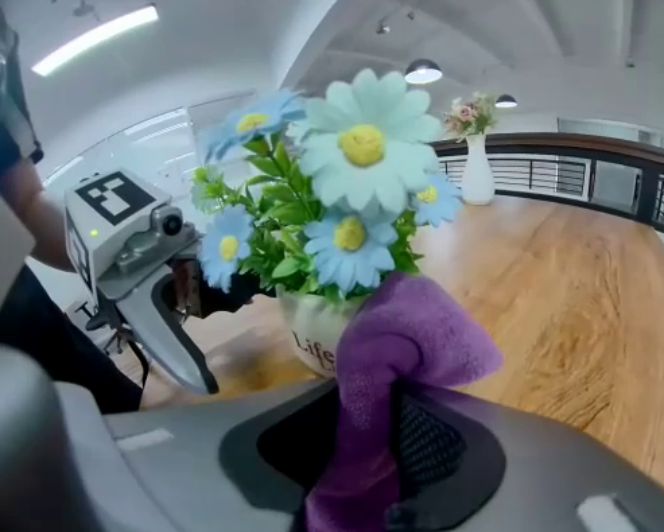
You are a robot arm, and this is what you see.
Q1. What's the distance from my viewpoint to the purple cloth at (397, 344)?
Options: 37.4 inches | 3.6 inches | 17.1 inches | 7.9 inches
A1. 3.6 inches

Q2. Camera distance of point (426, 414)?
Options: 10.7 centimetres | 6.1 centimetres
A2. 6.1 centimetres

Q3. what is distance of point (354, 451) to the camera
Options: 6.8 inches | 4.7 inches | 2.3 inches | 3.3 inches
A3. 3.3 inches

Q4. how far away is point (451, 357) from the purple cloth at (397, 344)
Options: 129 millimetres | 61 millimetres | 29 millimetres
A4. 29 millimetres

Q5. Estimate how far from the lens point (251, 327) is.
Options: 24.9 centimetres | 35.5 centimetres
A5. 24.9 centimetres

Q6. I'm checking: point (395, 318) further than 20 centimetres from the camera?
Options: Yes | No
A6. No

